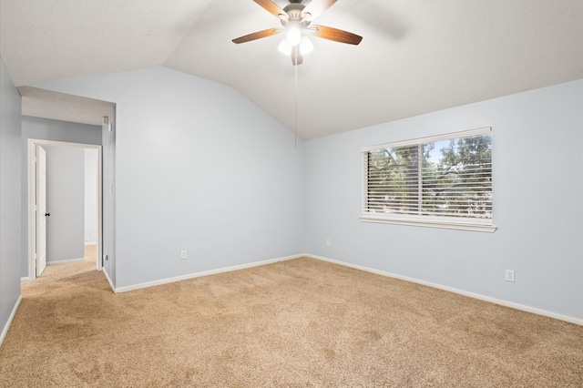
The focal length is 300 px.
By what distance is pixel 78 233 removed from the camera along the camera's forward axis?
532cm

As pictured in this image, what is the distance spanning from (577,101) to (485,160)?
89cm

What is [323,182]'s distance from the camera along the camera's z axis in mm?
5258

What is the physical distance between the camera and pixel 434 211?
383 cm

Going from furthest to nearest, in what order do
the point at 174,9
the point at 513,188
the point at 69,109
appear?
the point at 69,109
the point at 513,188
the point at 174,9

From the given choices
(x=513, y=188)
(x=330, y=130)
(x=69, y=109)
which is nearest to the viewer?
(x=513, y=188)

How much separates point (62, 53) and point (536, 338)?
465cm

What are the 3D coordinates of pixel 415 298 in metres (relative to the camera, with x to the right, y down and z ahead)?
(1.40, 1.17, 3.34)

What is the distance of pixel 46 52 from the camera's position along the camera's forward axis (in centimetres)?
249

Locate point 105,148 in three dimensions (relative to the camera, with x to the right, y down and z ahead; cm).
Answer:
(-285, -69, 455)

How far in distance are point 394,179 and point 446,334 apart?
2307mm

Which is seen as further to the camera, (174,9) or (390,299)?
(390,299)

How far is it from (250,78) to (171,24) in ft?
5.38

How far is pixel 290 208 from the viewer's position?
17.7 ft

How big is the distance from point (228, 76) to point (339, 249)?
10.5ft

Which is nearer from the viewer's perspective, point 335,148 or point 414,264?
point 414,264

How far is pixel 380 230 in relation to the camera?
4.36m

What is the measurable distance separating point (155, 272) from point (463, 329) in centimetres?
352

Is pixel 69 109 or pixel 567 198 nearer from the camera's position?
pixel 567 198

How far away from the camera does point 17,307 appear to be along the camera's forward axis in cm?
306

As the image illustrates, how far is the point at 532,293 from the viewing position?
2.94m

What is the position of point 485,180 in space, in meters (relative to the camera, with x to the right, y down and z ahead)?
(2.16, -0.15, 3.32)

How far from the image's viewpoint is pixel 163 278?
3.95 meters
